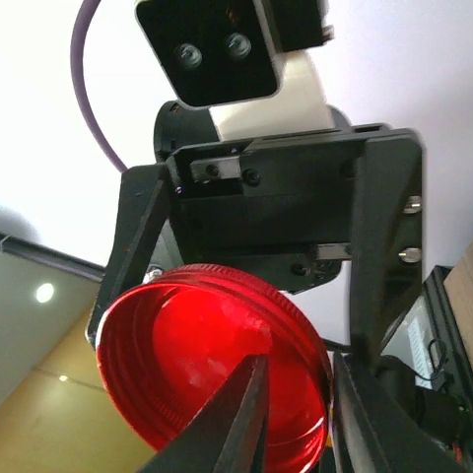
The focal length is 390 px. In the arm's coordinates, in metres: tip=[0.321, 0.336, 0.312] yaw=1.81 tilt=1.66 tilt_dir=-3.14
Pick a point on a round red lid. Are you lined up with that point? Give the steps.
Round red lid: pixel (175, 334)
Spot straight below the gripper: (316, 381)
Offset right in the image ≈ -0.012 m
Offset up in the image ≈ 0.019 m
Image right, in the arm's axes = (cos(yaw), sin(yaw)) = (cos(1.81), sin(1.81)) = (-0.237, 0.972)
Image up, in the arm's axes = (-sin(yaw), cos(yaw)) = (-0.972, -0.237)
Move = offset right × image right + offset up × image up = -0.012 × (-0.237, 0.972) + 0.019 × (-0.972, -0.237) = (-0.016, -0.016) m
Goal = tip + move = (0.321, 0.336) + (-0.016, -0.016) = (0.305, 0.320) m
Length of the move = √((-0.016)² + (-0.016)²) = 0.023 m
Lined up (within 0.02 m)? 0.023 ≥ 0.02, so no
